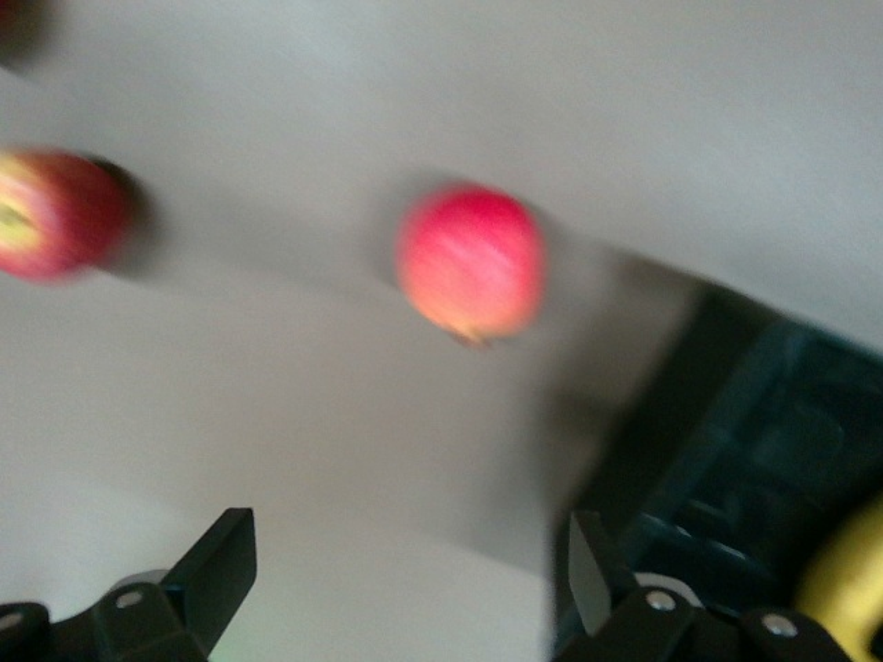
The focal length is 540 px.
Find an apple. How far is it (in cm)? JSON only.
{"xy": [62, 206], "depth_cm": 28.5}
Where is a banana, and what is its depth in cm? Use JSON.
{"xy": [842, 586], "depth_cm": 34.6}
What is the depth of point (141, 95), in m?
0.313
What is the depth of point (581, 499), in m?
0.371
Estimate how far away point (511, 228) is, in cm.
26.1
